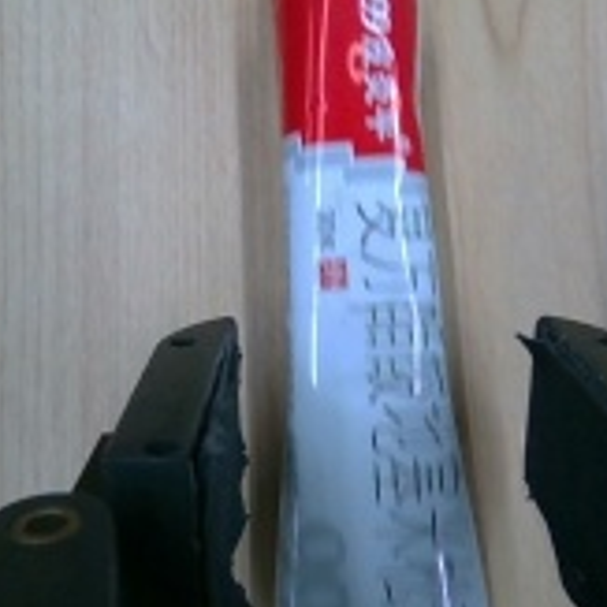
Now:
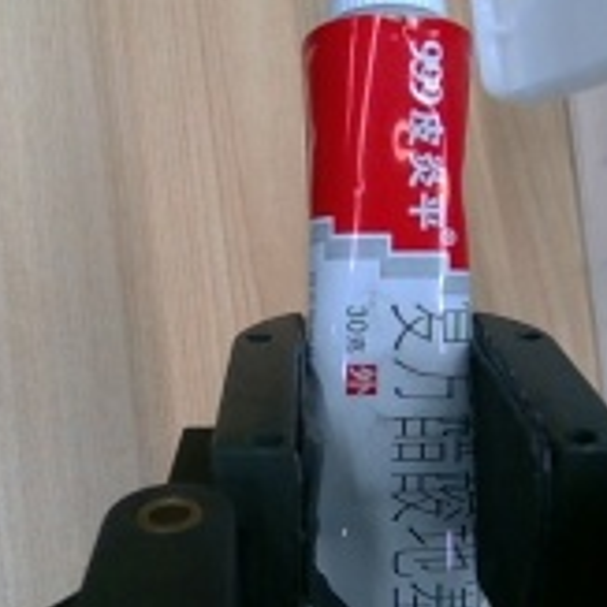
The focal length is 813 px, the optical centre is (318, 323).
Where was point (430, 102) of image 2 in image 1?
moved
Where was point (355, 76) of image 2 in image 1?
moved
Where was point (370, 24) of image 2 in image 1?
moved
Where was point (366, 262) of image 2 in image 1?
moved
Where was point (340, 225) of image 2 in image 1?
moved
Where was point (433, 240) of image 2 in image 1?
moved
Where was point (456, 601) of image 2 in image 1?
moved
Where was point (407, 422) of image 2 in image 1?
moved
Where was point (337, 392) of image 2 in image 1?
moved
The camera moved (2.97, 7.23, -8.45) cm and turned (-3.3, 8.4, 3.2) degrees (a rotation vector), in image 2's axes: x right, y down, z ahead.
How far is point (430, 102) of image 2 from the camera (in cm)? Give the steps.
In image 1: it moved, so can't triangulate
Estimated depth ≈ 9.9 cm
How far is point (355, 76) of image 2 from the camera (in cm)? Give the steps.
In image 1: it moved, so can't triangulate
Estimated depth ≈ 9.8 cm
